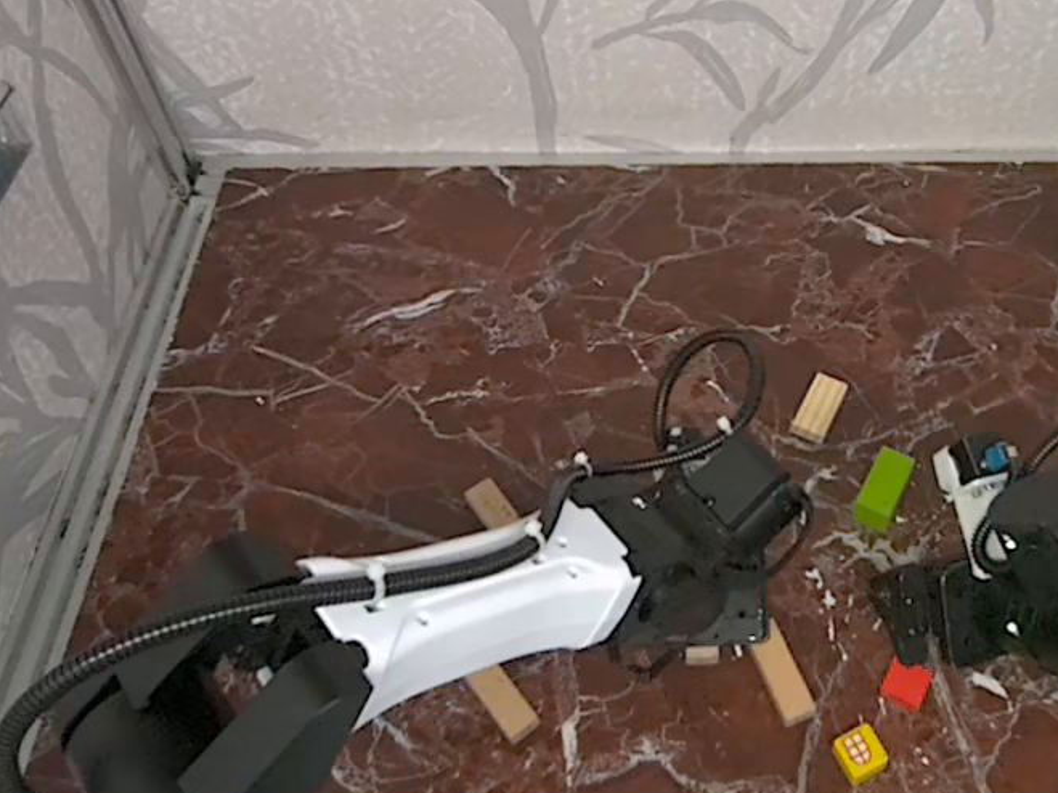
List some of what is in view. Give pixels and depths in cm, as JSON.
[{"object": "grooved wood block", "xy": [826, 394], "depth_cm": 104.1}, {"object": "yellow dice cube", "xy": [861, 753], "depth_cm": 83.9}, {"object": "green block", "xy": [883, 485], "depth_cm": 97.9}]
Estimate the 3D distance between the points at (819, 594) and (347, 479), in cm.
40.9
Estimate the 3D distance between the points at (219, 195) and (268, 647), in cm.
82.2
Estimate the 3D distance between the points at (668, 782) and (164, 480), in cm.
49.5
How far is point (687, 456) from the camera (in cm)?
71.1
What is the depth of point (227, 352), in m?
1.089
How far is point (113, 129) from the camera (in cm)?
116.5
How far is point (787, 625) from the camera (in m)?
0.919
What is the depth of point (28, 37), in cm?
102.0
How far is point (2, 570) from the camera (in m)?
0.970
